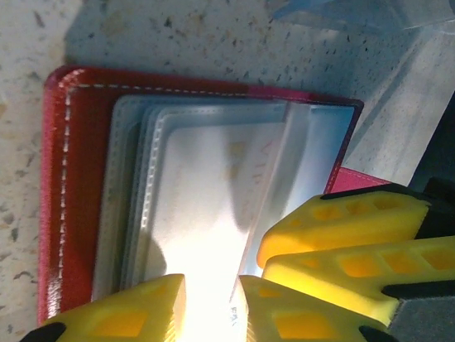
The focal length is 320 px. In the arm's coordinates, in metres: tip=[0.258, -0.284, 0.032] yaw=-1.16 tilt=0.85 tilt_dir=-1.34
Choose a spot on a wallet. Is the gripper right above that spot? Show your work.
Wallet: pixel (58, 182)
Spot straight below the gripper: (189, 274)
Gap right in the picture ≈ -0.026 m
Gap up in the picture ≈ 0.046 m
Picture right, in the arm's axes = (cos(yaw), sin(yaw)) = (cos(-1.16), sin(-1.16)) = (0.399, -0.917)
Picture up, in the arm's axes = (-sin(yaw), cos(yaw)) = (0.917, 0.399)
Move = gap right × picture right + gap up × picture up = -0.026 × (0.399, -0.917) + 0.046 × (0.917, 0.399) = (0.032, 0.042) m
New position = tip + move = (0.258, -0.284) + (0.032, 0.042) = (0.290, -0.242) m
Distance to move = √(0.032² + 0.042²) = 0.053 m
Lined up (within 0.02 m)? 0.053 ≥ 0.02, so no
